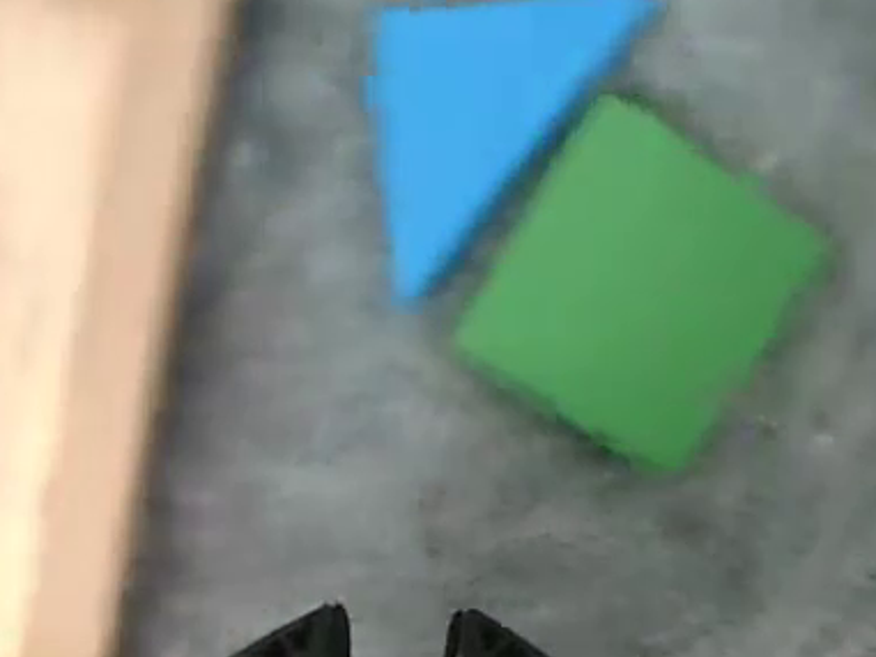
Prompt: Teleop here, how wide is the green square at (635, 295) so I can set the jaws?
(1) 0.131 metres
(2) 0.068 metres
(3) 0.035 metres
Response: 3

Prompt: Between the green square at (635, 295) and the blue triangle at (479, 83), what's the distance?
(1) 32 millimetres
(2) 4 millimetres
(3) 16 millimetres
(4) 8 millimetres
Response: 1

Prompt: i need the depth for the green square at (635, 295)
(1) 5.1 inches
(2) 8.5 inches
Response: 1

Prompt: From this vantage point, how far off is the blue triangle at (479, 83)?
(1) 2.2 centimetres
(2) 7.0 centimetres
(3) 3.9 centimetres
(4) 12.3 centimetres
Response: 4

